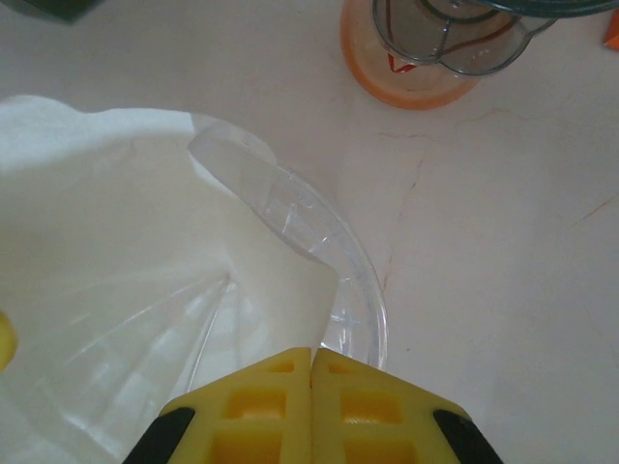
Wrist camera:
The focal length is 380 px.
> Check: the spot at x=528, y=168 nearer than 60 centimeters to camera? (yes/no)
yes
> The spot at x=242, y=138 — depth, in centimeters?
Close to 27.2 centimeters.
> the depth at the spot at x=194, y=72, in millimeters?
The depth is 266 millimeters.
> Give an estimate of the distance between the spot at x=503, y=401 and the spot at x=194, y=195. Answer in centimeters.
Around 28.3 centimeters.
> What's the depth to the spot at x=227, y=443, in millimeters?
Estimated at 58 millimeters.
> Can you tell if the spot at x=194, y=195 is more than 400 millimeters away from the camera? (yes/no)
no
